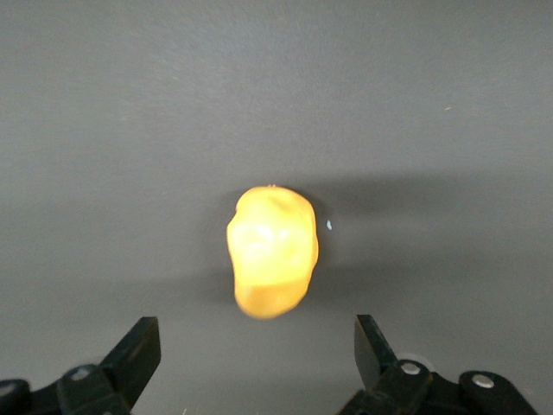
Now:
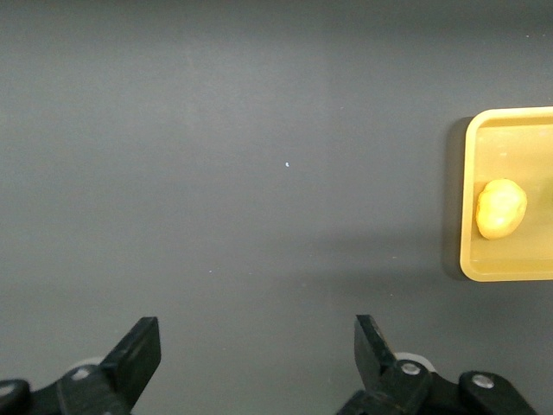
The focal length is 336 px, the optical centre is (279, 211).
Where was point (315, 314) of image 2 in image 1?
out of view
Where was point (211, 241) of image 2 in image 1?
[178, 366]
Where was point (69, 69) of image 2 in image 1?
out of view
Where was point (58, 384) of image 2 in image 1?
on the gripper
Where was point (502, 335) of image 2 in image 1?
out of view
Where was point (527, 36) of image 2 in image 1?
out of view
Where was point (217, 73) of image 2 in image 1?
[174, 29]
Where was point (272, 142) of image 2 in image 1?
[297, 178]
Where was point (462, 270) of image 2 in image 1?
out of view
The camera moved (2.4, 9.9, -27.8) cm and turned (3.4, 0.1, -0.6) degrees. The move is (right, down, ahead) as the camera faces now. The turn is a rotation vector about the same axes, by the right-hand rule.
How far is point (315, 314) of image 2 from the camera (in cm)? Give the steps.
Same point in image 1: out of view, so can't triangulate
Depth ≈ 57.0 cm
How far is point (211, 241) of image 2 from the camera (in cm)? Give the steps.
Same point in image 1: (178, 366)
Lens distortion: small
Without the rotation = (178, 366) rotated by (-3.4, -0.1, 0.6) degrees = (173, 390)
Parallax in y = 390 − 241 = 149 px
Pixels from centre = 390 − 211 = 179 px
Depth = (focal length × move down − pixels from centre × move ahead) ÷ parallax = (336 × 9.9 − 179 × (-27.8)) ÷ 149 = (3326.4 − (-4976.2)) ÷ 149 = 8302.6 ÷ 149 = 55.7 cm
